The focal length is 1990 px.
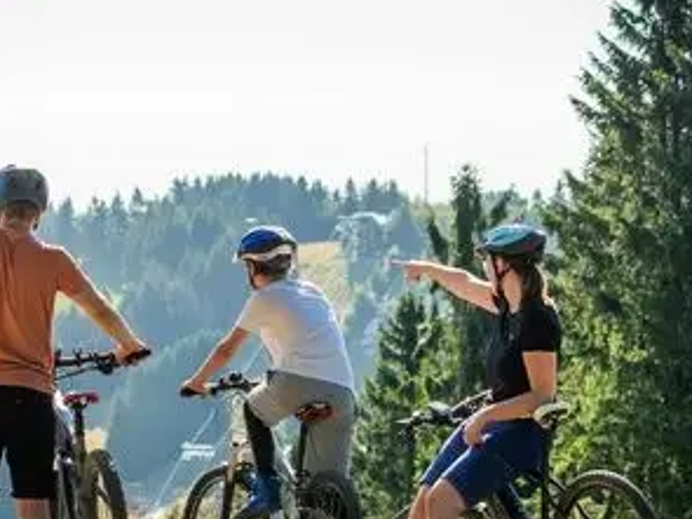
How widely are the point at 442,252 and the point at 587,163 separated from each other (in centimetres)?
879

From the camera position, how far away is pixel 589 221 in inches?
1839

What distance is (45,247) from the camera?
7.23m

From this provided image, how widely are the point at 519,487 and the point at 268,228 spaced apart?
1.43 meters

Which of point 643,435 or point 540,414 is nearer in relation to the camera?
point 540,414

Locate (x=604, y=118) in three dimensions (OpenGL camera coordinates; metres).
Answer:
(6.39, 3.48, -49.73)

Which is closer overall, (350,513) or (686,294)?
(350,513)

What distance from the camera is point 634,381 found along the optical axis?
40652 mm

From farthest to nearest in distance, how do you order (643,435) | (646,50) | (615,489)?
1. (646,50)
2. (643,435)
3. (615,489)

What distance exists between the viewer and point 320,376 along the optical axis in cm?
794

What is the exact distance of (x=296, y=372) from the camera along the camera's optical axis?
796cm

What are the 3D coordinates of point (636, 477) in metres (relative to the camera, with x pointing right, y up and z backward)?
(5.79, -4.35, -39.86)

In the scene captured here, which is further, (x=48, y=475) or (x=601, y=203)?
(x=601, y=203)

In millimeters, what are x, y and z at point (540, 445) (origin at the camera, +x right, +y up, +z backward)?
(743, -708, -7635)

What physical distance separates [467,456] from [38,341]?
1701 millimetres

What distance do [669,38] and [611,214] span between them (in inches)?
253

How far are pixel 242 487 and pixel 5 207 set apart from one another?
5.71 feet

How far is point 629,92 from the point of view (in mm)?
49798

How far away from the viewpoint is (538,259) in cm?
741

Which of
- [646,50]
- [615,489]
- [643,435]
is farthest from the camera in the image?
[646,50]

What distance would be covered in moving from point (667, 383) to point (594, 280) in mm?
6097

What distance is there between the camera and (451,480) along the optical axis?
302 inches

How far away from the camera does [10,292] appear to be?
718cm
